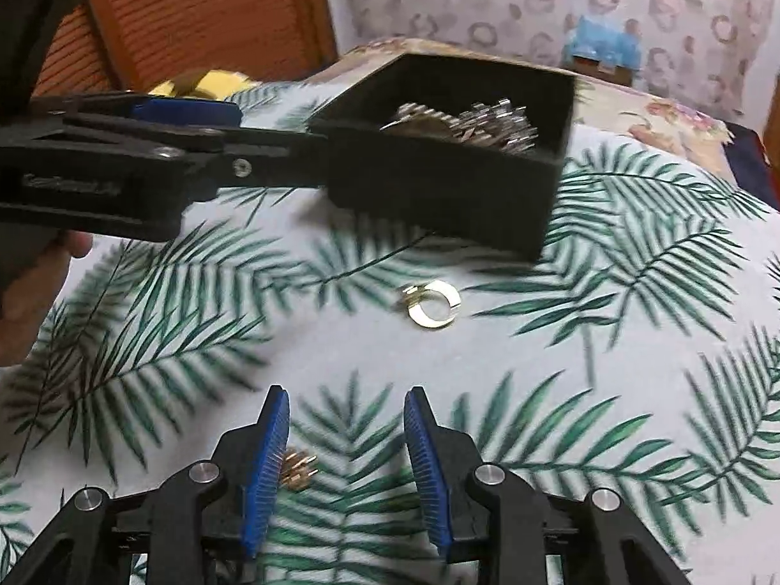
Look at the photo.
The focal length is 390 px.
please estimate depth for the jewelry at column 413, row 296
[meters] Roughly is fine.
Approximately 0.18 meters.
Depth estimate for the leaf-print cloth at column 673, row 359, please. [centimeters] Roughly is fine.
That's 13 centimeters.
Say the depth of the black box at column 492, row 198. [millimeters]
The camera is 164 millimeters from the black box at column 492, row 198.
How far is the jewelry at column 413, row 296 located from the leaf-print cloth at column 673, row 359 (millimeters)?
Roughly 127 millimeters.
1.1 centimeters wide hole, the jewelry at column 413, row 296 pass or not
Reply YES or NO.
NO
